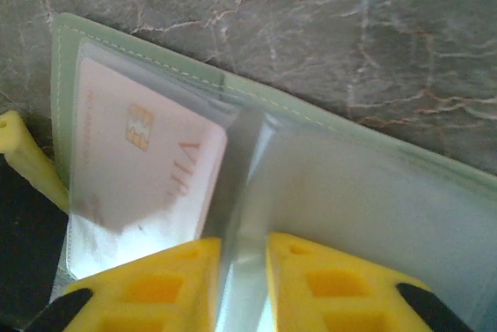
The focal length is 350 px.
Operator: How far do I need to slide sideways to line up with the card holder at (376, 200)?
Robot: 32 millimeters to the right or so.
